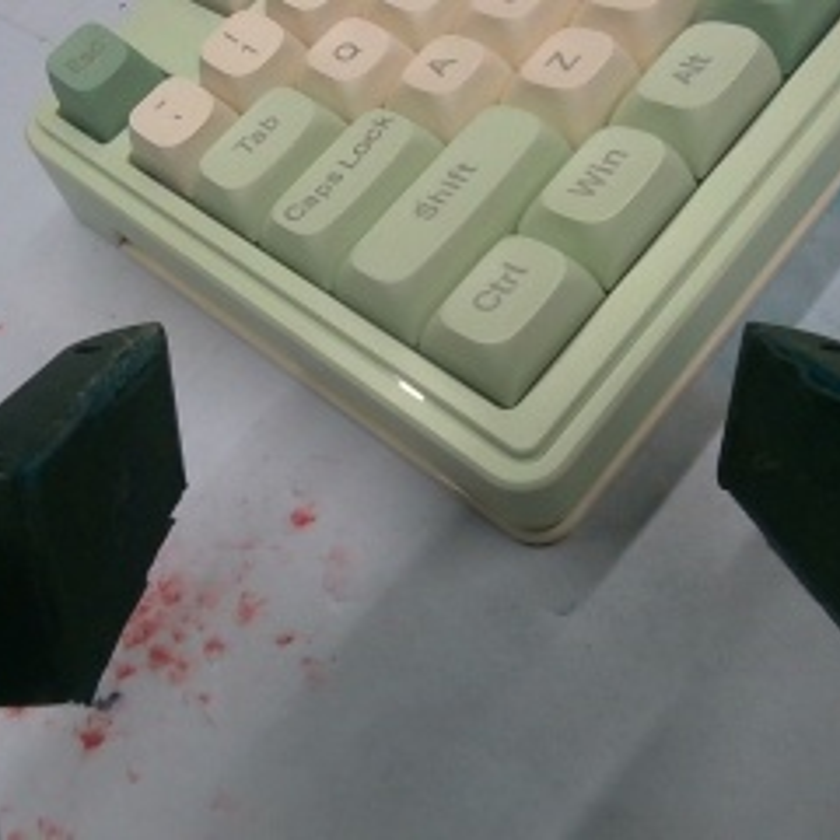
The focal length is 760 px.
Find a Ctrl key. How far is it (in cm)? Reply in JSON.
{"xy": [512, 313], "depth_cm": 10.5}
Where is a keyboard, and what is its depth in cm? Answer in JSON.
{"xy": [481, 197], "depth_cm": 11.4}
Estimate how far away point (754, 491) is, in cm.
9.4
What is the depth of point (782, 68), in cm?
11.8
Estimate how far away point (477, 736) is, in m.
0.110
